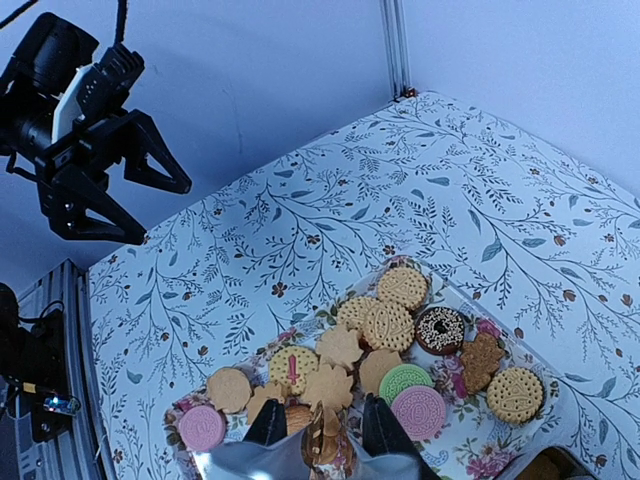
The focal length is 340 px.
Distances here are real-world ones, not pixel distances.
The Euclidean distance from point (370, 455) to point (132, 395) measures 13.0 inches.
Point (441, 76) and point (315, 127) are 10.4 inches apart.
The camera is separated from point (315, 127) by 24.8 inches.
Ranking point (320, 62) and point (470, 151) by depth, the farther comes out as point (320, 62).
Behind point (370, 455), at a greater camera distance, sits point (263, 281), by 11.8 inches.
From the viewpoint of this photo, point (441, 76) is 22.5 inches away.
